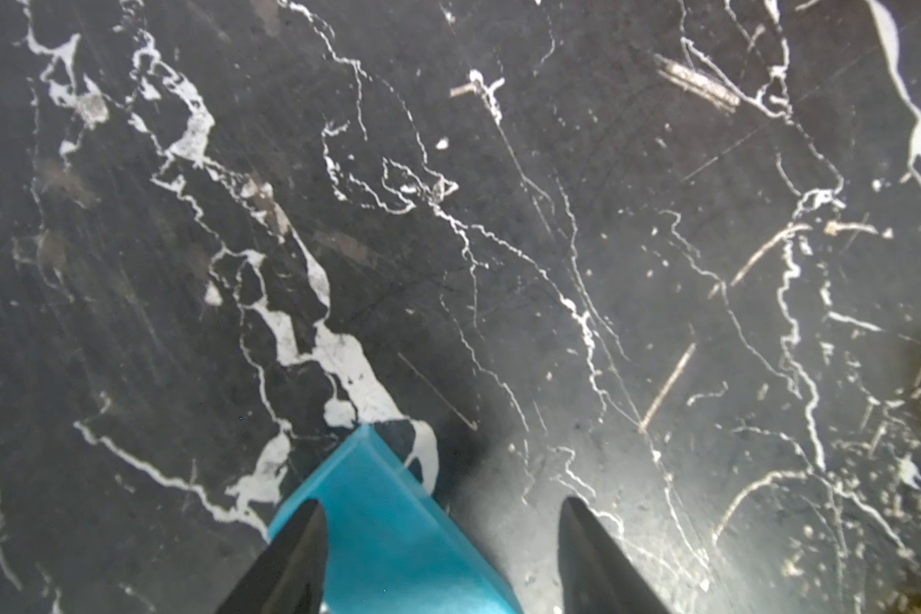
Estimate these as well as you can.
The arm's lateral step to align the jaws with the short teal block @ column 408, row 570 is 0.8 centimetres left.
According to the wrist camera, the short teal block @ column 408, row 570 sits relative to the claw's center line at 1.1 centimetres down.
